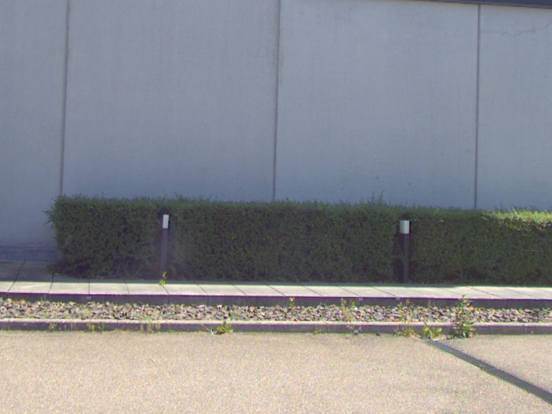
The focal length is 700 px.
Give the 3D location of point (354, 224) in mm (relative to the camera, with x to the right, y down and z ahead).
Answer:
(894, 191, 8695)

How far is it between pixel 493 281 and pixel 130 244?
434 centimetres

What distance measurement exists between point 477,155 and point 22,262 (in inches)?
251

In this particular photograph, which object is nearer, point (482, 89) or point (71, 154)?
point (71, 154)

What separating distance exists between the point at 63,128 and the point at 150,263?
7.26 feet

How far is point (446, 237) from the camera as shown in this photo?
8907mm

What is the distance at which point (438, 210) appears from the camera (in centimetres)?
879

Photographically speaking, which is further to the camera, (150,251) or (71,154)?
(71,154)

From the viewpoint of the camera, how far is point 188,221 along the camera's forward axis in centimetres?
806

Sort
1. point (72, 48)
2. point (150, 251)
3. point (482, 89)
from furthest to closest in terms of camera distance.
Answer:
point (482, 89) → point (72, 48) → point (150, 251)

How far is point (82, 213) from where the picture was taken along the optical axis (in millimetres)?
7728

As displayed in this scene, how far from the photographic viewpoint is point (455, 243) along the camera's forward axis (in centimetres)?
896

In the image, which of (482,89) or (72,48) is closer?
(72,48)

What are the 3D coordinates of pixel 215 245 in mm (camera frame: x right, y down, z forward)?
(-721, 428, 8191)

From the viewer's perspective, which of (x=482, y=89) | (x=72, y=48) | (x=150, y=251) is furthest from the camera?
(x=482, y=89)

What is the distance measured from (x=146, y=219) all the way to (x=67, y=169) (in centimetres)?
165

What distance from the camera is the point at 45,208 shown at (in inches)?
347

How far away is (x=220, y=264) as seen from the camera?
823 centimetres

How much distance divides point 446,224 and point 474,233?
0.37 meters

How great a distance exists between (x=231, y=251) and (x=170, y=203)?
90 cm

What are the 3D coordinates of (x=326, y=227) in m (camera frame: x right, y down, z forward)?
(0.55, 0.22, 8.53)

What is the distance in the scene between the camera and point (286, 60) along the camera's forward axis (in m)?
9.56

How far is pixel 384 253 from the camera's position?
28.6 feet
